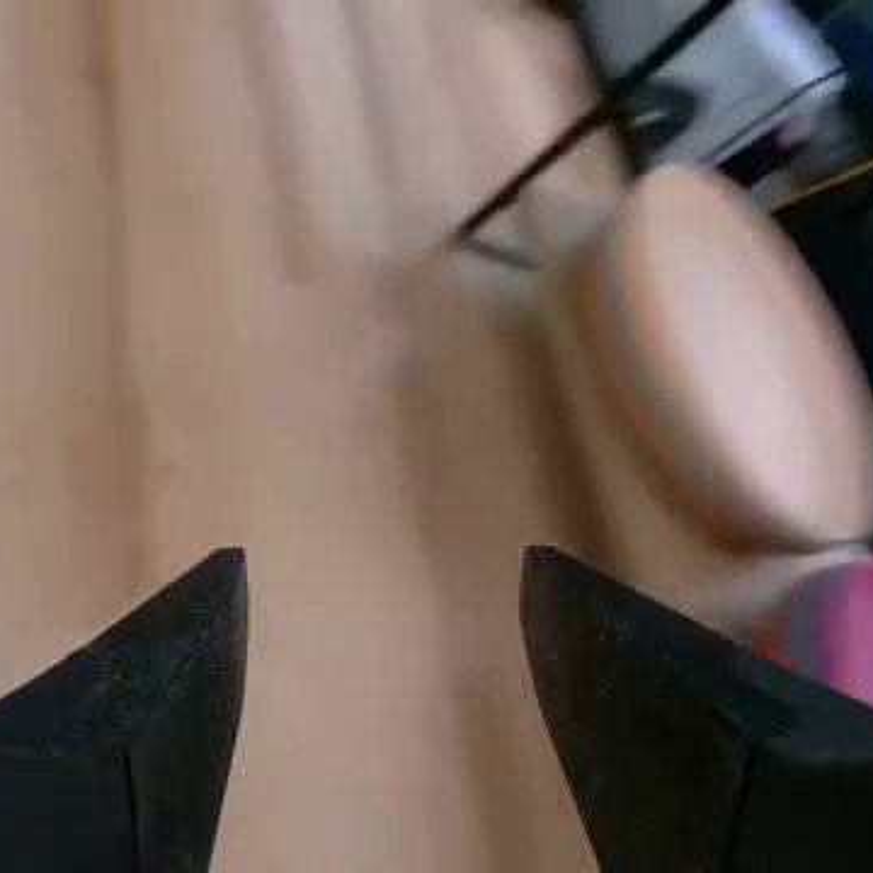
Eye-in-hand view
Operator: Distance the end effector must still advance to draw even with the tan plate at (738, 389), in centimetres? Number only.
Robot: 20.6
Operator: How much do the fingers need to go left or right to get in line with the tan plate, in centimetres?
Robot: right by 15.6
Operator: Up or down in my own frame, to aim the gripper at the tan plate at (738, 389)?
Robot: down
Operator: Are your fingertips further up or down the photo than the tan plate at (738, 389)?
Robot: down
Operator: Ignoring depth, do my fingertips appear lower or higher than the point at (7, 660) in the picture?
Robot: higher
